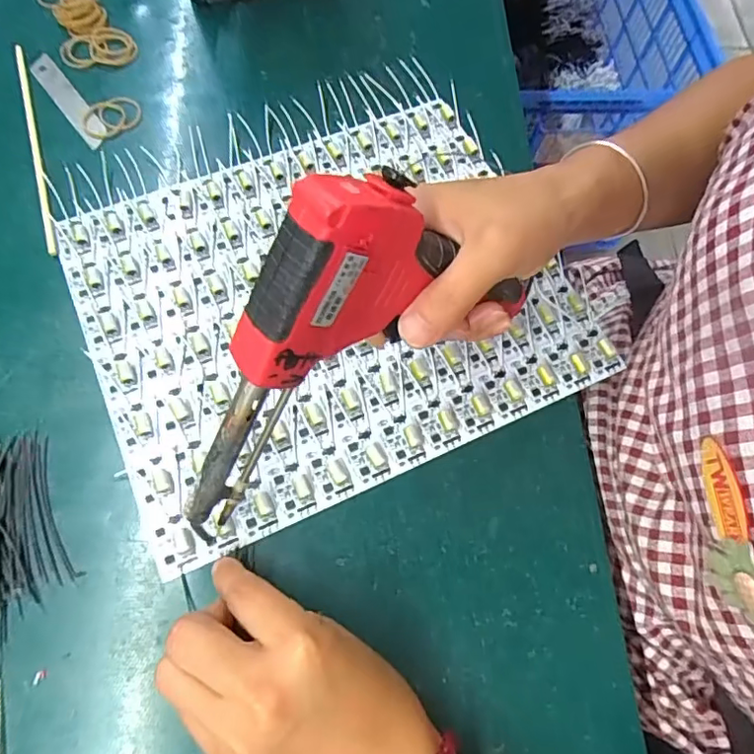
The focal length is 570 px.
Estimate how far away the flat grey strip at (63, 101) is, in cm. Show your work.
Opposite edges: (35, 60), (101, 143)
True size ≈ 7.9 cm
Size in the image = √((101 − 35)² + (143 − 60)²) = 106 px
Distance = focal length × true size ÷ size in the image = 570 × 7.9 ÷ 106 = 42.5 cm
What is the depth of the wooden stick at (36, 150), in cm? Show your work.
Opposite edges: (19, 45), (53, 256)
True size ≈ 14.9 cm
Size in the image = √((53 − 19)² + (256 − 45)²) = 214 px
Distance = focal length × true size ÷ size in the image = 570 × 14.9 ÷ 214 = 39.7 cm
